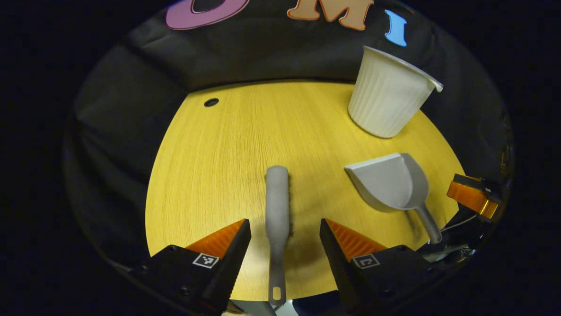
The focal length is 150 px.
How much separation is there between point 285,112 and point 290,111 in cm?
1.7

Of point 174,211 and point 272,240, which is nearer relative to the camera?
point 272,240

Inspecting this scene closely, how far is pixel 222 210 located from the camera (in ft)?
0.78

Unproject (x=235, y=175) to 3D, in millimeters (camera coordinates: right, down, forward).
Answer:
(-87, 38, 282)

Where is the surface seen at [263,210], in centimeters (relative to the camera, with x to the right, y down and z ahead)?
(-2.9, 10.1, 24.2)

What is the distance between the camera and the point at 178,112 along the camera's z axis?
1.363 feet

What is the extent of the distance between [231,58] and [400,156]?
58.0cm

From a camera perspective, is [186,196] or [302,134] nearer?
[186,196]

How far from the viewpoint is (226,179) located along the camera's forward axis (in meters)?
0.28

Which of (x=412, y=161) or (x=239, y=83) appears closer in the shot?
(x=412, y=161)

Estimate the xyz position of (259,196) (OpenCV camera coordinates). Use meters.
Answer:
(-0.038, 0.077, 0.258)

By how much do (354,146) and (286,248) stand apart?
0.29 m

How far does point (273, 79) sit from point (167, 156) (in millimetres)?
451

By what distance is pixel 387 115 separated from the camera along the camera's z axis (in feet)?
0.90

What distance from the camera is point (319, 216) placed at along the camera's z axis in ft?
0.78

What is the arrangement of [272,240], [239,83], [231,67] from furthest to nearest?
1. [239,83]
2. [231,67]
3. [272,240]

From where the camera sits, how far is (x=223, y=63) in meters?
0.36

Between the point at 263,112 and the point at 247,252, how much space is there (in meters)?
0.38

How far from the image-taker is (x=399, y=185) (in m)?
0.26

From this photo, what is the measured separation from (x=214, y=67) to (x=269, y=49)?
0.19 m

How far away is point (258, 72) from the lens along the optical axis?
1.427 feet

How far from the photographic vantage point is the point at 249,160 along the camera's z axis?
11.94 inches

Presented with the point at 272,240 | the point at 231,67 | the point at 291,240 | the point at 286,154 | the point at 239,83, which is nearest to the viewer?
the point at 272,240
